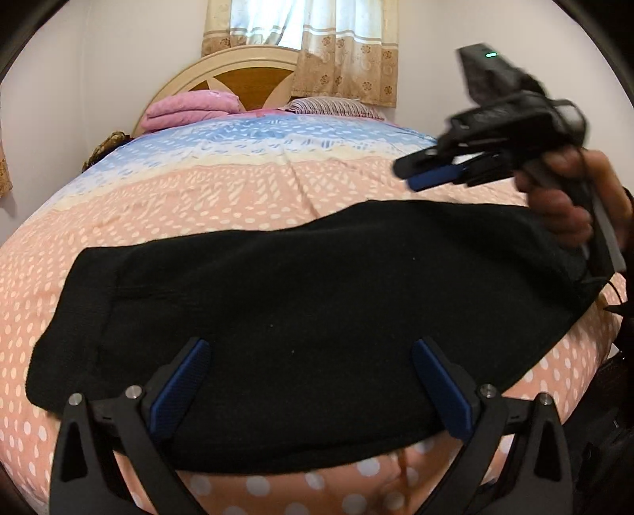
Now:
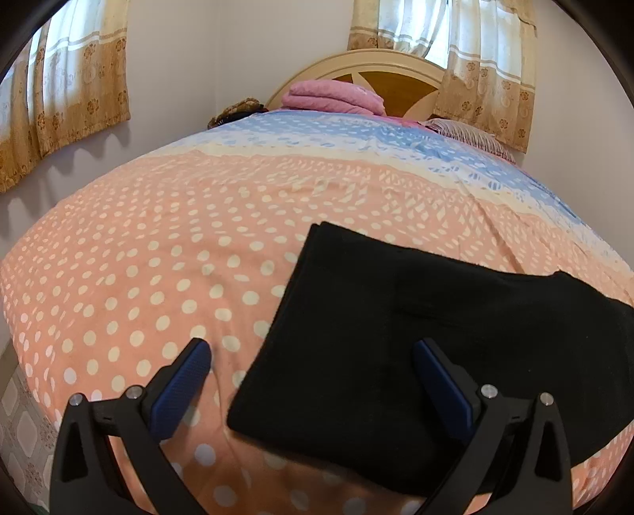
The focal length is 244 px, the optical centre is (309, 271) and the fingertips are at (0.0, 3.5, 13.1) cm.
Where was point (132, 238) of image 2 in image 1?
[8, 305]
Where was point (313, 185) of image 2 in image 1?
[121, 212]
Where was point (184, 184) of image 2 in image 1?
[38, 247]
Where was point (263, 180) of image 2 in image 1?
[89, 221]
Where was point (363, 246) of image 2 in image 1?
[105, 257]
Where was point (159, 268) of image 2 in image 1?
[19, 321]
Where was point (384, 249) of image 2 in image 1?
[119, 252]
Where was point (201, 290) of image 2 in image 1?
[37, 327]
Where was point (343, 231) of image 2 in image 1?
[95, 250]
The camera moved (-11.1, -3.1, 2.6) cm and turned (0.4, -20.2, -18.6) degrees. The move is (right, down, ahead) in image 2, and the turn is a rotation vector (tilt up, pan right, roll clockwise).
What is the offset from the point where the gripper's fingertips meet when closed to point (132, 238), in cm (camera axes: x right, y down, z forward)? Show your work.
In image 1: (8, 305)
Lens distortion: too large to triangulate
Depth by eye ≈ 17.3 cm
Right of the camera ≈ -15.7 cm
Down from the camera ≈ -2.9 cm
Offset = (right, down, depth) - fingertips = (-15.7, -2.9, 17.3) - (0.0, 3.5, 13.1) = (-15.7, -6.4, 4.2) cm
Is that point where the fingertips would close? no
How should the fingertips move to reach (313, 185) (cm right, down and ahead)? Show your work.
In image 1: (121, 212)
Lens distortion: too large to triangulate
Depth by eye ≈ 26.8 cm
Right of the camera ≈ 0.4 cm
Down from the camera ≈ -9.9 cm
Offset = (right, down, depth) - fingertips = (0.4, -9.9, 26.8) - (0.0, 3.5, 13.1) = (0.4, -13.4, 13.7) cm
Is that point where the fingertips would close? no
